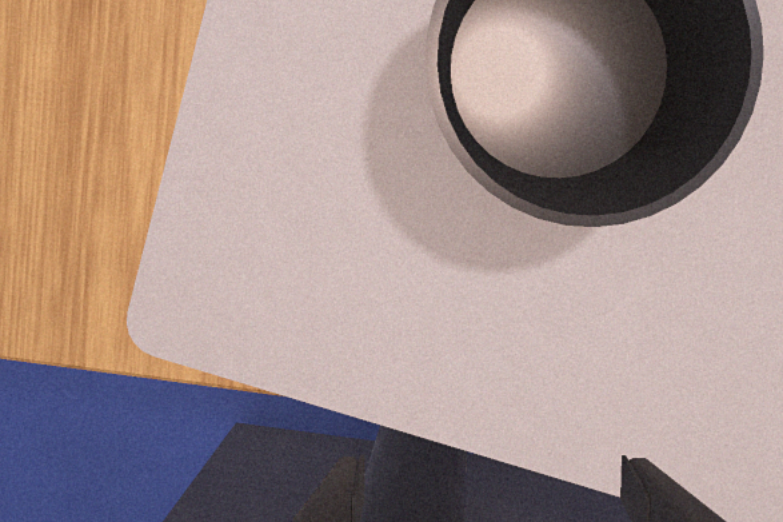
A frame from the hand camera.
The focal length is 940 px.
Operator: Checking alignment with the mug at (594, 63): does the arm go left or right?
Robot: Should be right.
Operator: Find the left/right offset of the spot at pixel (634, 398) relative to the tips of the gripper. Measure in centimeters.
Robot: About 6.8 cm to the right.
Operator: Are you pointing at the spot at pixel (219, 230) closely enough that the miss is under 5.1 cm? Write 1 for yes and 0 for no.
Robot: 0
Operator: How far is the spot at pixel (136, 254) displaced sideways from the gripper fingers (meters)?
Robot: Best guess: 0.123 m to the left.
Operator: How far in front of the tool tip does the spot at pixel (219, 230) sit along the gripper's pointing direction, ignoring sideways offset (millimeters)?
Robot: 216 mm or so.
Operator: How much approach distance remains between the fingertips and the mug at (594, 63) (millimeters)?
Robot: Estimated 202 mm.
